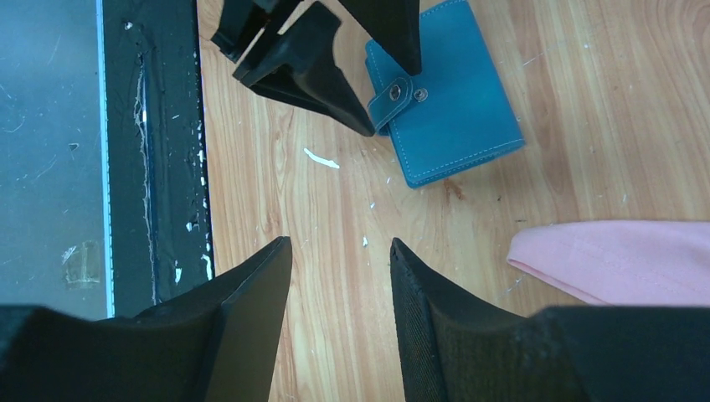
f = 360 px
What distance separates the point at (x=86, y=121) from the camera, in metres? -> 0.377m
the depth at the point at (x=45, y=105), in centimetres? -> 40.5cm
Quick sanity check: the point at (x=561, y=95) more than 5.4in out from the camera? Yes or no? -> yes
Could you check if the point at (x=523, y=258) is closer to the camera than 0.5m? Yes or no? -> yes
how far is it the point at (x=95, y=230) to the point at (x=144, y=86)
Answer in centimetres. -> 15.2cm
